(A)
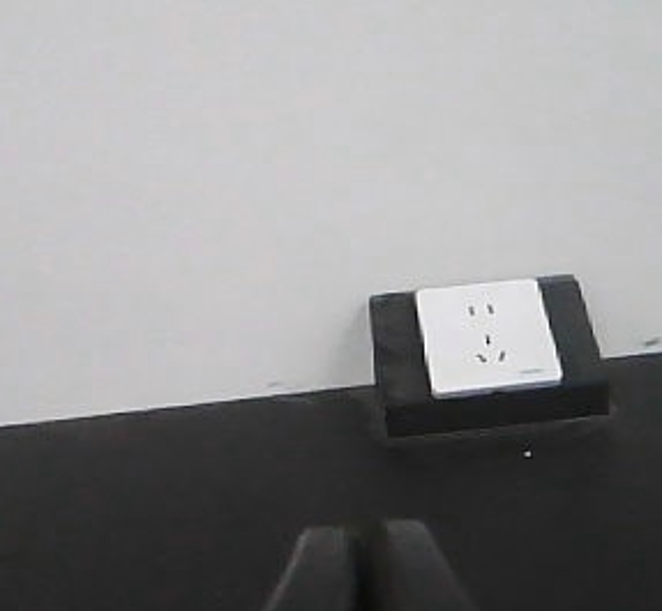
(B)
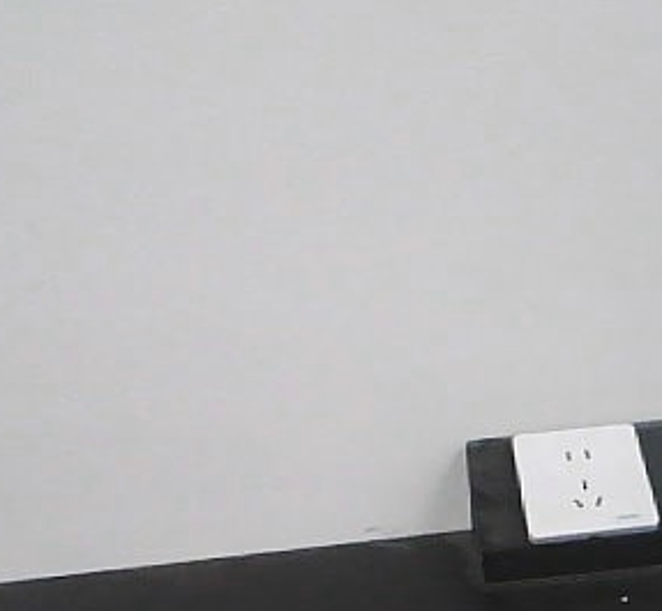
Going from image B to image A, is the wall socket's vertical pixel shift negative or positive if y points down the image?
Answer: negative
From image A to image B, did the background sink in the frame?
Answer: yes
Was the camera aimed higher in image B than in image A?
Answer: yes
